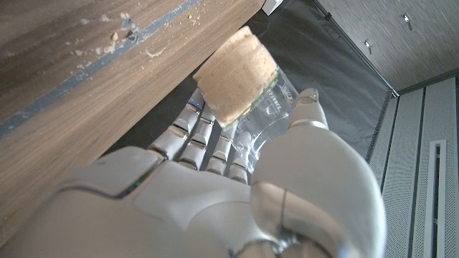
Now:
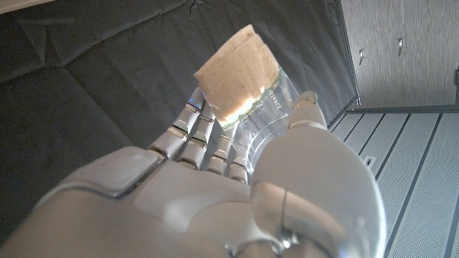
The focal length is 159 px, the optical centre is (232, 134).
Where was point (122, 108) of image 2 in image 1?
hidden
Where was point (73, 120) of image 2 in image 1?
hidden
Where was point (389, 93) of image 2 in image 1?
[418, 66]
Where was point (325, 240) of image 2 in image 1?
on the gripper
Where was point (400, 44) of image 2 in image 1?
[406, 19]
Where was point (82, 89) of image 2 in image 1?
hidden
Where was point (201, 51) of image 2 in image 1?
hidden
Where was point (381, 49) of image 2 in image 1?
[387, 31]
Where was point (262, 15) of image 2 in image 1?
hidden
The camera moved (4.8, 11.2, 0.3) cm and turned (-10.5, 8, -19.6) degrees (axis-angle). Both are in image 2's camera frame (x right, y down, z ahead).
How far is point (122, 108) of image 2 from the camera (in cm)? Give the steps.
Match in image 1: hidden, so can't triangulate
Estimated depth ~ 45.5 cm
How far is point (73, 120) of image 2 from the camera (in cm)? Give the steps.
Match in image 1: hidden, so can't triangulate
Estimated depth ~ 40.8 cm
